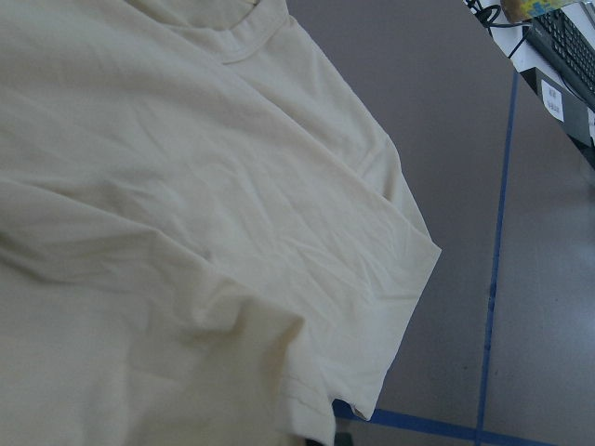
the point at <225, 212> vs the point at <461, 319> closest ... The point at <225, 212>.
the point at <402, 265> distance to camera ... 32.2 centimetres.
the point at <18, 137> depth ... 17.2 centimetres.
